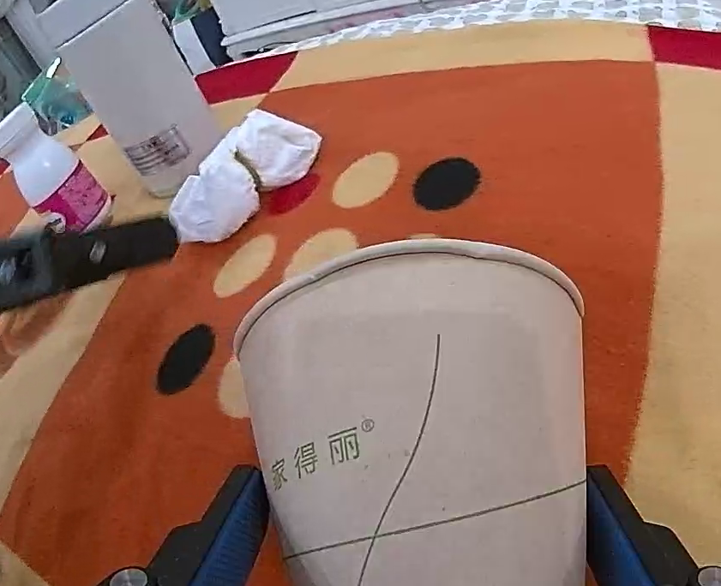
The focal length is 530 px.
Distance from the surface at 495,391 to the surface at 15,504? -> 24 cm
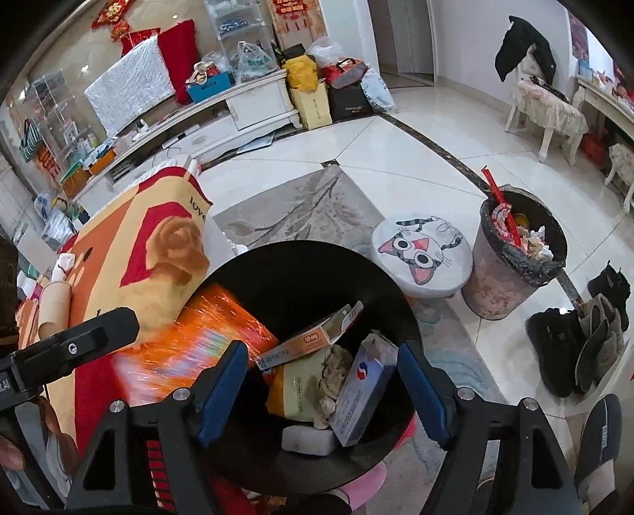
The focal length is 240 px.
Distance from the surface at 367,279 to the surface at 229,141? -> 168 cm
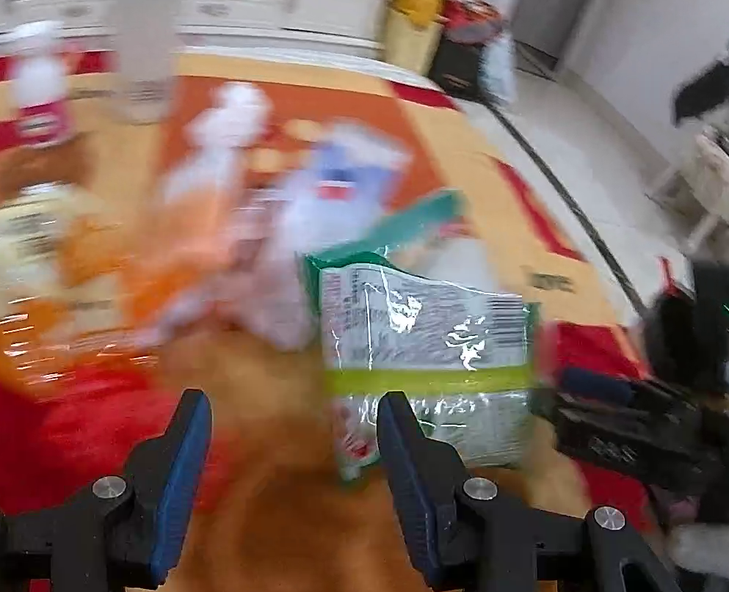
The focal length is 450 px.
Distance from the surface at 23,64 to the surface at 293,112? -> 26 cm
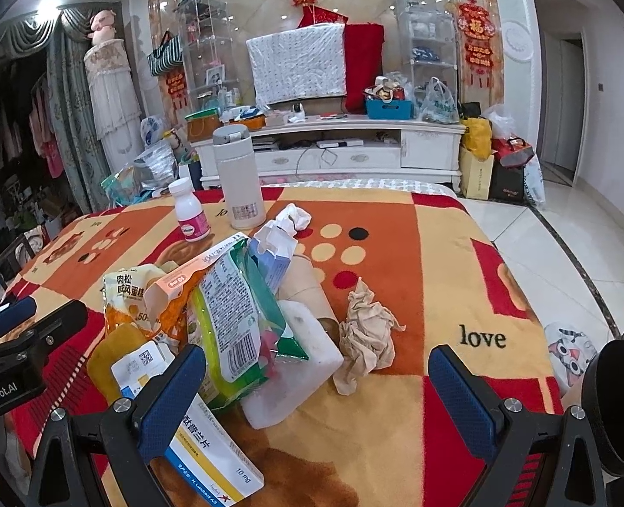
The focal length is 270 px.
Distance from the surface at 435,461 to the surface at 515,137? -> 205 cm
